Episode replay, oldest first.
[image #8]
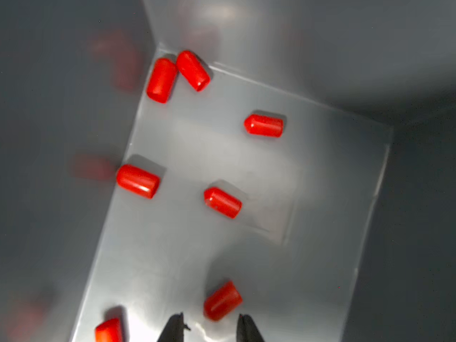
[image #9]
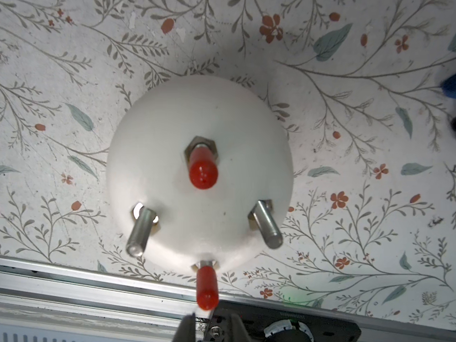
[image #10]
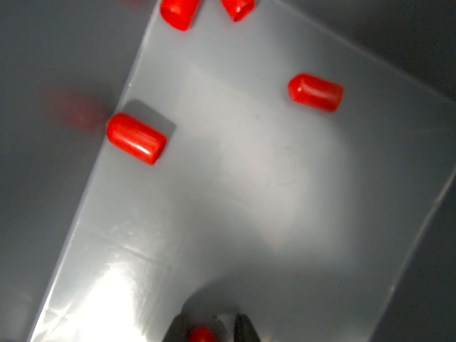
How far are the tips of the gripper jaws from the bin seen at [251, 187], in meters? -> 0.055
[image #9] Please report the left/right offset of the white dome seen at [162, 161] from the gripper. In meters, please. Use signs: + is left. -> +0.023
